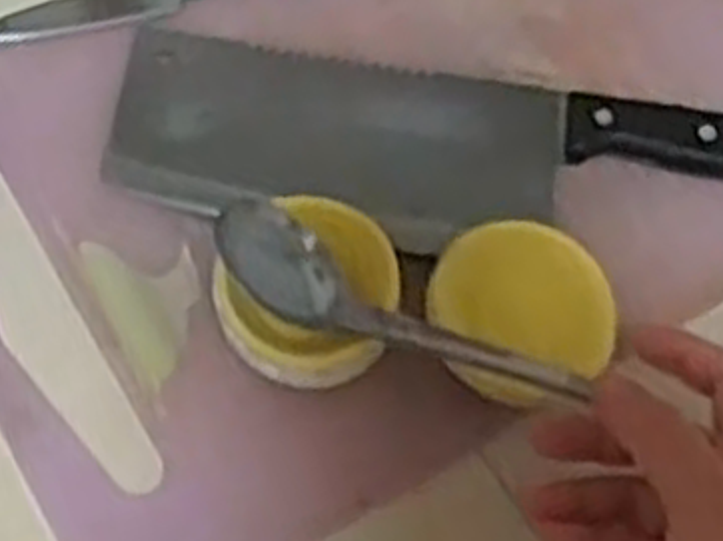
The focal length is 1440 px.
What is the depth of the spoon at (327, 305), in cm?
52.3
